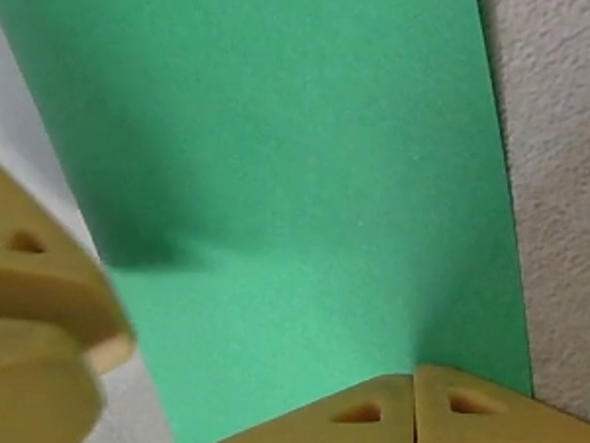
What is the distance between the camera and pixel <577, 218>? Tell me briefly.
It's about 64 millimeters away.
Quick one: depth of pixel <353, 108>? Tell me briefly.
It's 77 millimeters away.
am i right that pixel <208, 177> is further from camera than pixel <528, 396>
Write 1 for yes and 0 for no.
1
